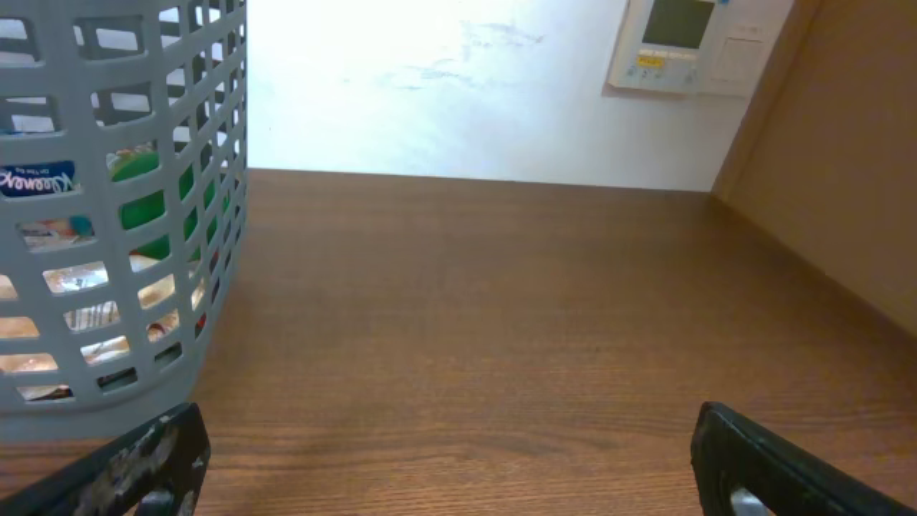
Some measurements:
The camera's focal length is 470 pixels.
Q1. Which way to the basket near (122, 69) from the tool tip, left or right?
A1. left

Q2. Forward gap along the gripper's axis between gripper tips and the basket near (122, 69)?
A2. approx. 0.107 metres

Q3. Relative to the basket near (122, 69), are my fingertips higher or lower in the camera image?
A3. lower

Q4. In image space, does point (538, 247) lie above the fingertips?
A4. yes

